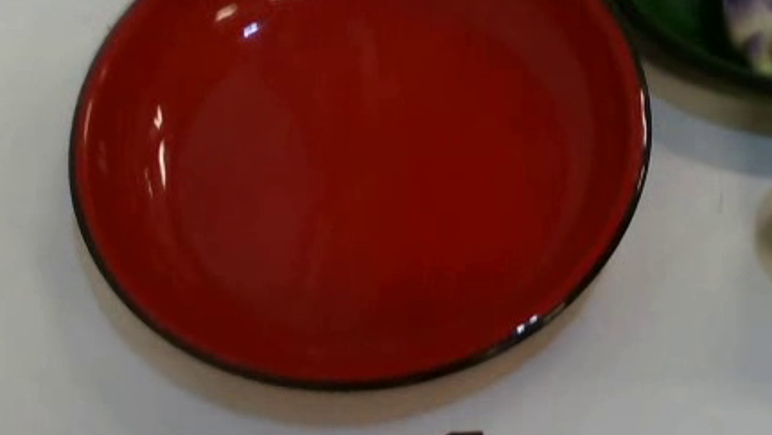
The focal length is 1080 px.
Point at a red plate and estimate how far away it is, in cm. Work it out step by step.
Position in the image: (361, 135)
Opposite edges: (72, 143), (647, 143)
Size in the image = 647 - 72 = 575 px
True size ~ 24.4 cm
Distance from the camera = focal length * true size / size in the image = 1080 * 24.4 / 575 = 45.8 cm
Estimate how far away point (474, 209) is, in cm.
48.1
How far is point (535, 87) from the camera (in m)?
0.50
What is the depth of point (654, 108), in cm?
50.7
